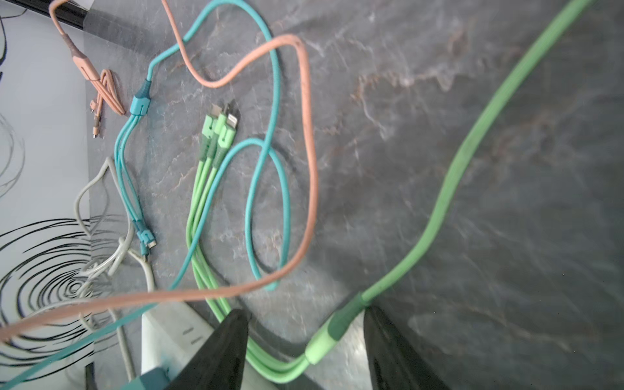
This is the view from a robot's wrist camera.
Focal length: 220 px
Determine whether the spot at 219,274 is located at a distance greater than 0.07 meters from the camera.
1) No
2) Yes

2) Yes

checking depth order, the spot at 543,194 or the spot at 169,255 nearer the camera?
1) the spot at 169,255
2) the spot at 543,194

2) the spot at 543,194

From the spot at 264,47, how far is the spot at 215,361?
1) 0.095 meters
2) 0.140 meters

2) 0.140 meters

